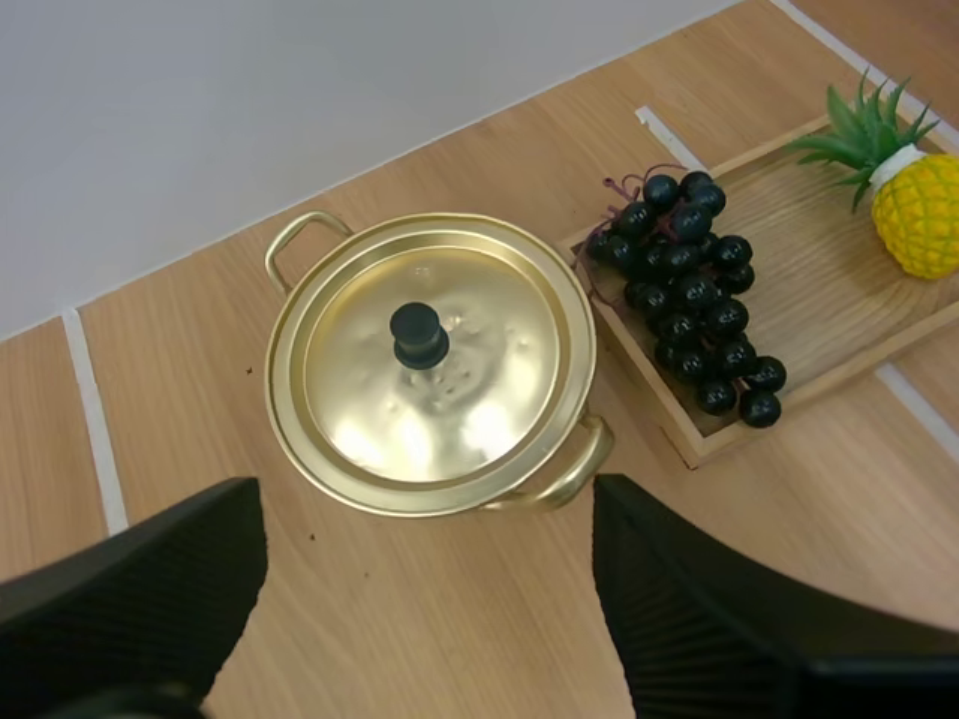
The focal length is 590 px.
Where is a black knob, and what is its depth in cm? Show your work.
Position in the image: (420, 331)
Edges: (413, 303), (426, 369)
Span in the image = sqrt((426 - 413)^2 + (369 - 303)^2) = 67 px
Physical span: about 3.3 cm
Distance from the camera = focal length * physical span / span in the image = 590 * 3.3 / 67 = 29.1 cm
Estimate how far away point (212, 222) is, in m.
0.419
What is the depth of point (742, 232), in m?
0.381
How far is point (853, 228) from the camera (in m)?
0.374
